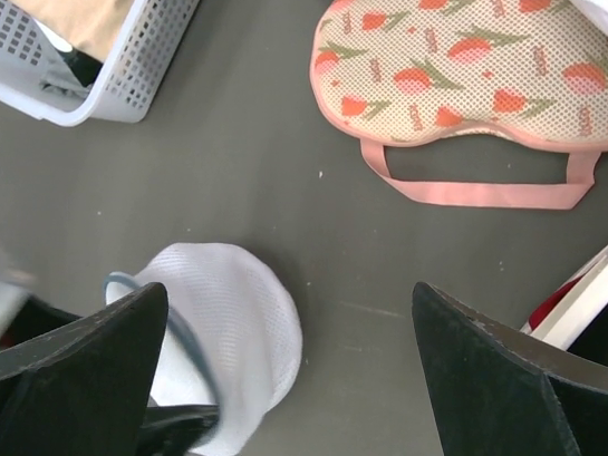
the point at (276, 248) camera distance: 434 mm.
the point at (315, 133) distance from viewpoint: 439 mm.
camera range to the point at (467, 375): 102 mm.
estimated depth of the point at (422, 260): 386 mm.
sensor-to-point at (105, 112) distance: 449 mm.
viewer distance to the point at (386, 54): 371 mm.
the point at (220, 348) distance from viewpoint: 337 mm.
